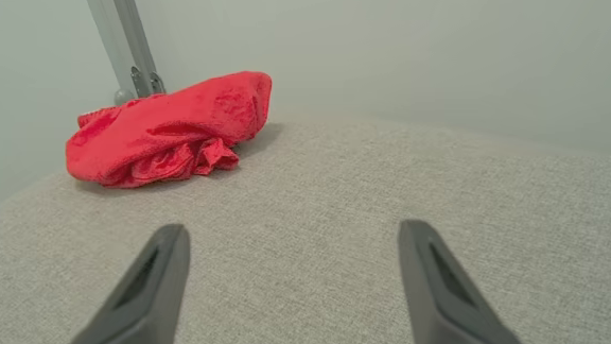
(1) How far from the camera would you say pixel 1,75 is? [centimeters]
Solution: About 86.0 cm.
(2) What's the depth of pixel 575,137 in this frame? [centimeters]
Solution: About 67.1 cm.
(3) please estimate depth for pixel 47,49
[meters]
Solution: About 0.913 m.
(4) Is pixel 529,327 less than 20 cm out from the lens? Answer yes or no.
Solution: No.
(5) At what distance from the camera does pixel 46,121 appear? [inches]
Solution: About 36.6 in.
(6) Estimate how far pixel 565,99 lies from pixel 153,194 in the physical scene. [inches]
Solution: About 20.3 in.
